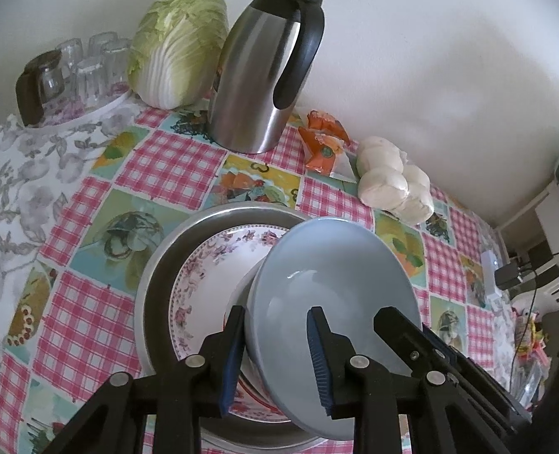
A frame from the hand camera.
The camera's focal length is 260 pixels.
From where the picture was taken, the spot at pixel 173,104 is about thirty-five centimetres away.
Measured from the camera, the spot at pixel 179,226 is twenty-one centimetres away.
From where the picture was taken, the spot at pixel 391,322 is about thirteen centimetres away.
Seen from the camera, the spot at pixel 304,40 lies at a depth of twenty centimetres.
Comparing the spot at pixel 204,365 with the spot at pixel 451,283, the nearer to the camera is the spot at pixel 204,365.
